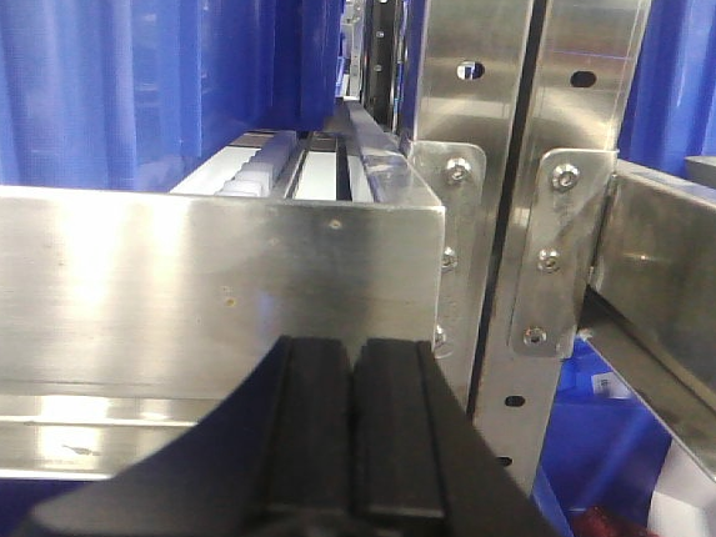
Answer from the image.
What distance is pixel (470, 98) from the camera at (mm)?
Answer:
approximately 294 millimeters
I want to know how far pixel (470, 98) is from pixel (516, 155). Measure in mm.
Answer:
approximately 44 millimeters
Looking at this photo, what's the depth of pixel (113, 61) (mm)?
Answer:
approximately 211 millimeters
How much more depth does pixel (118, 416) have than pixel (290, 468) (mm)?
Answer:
approximately 136 millimeters
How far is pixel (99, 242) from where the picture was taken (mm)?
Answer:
approximately 192 millimeters
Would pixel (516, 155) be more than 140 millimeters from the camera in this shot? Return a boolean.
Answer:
true
